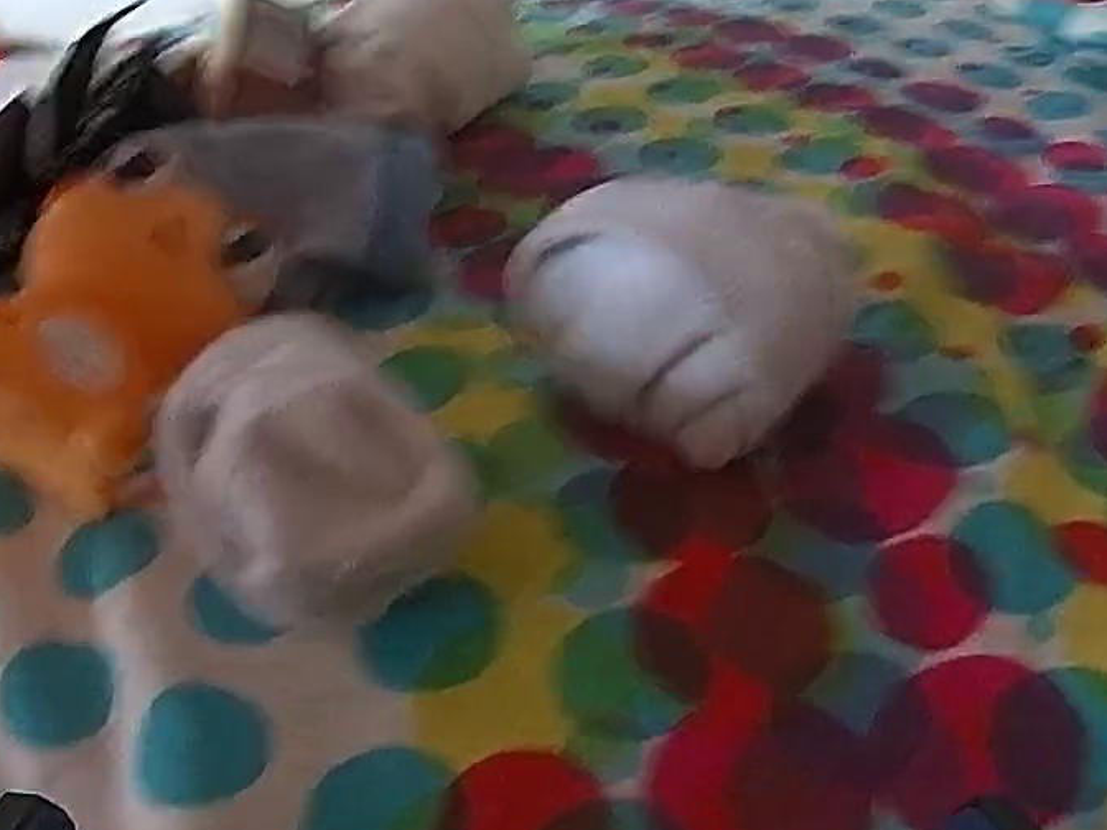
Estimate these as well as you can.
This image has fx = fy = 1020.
Prompt: distance camera the orange toy
a. 18.1cm
b. 36.6cm
Response: a.

Prompt: gripper aperture needed for the larger pale sock roll?
a. 21.5cm
b. 5.2cm
c. 10.6cm
Response: b.

Prompt: I need to know which of the dark grey sock and the larger pale sock roll is farther from the camera.
a. the larger pale sock roll
b. the dark grey sock
Response: b.

